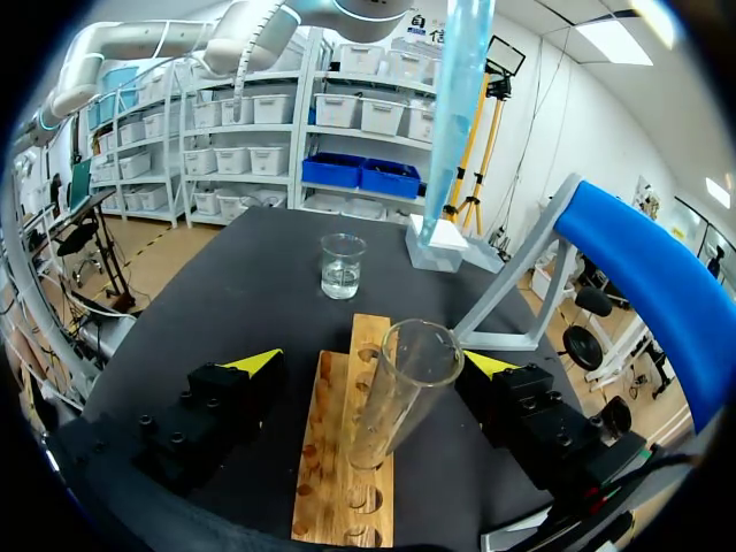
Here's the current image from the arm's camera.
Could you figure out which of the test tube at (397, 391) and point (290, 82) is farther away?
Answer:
Measured from the camera, the farther of the test tube at (397, 391) and point (290, 82) is point (290, 82).
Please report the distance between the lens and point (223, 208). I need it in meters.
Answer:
The distance between the lens and point (223, 208) is 1.785 meters.
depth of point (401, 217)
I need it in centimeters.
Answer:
The range from the camera to point (401, 217) is 197.6 centimeters.
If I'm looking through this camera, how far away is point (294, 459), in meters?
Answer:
From the lens, point (294, 459) is about 0.167 meters away.
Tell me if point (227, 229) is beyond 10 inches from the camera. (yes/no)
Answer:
yes
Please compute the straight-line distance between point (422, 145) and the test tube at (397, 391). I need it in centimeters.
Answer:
The 3D distance between point (422, 145) and the test tube at (397, 391) comes to 168.5 centimeters.
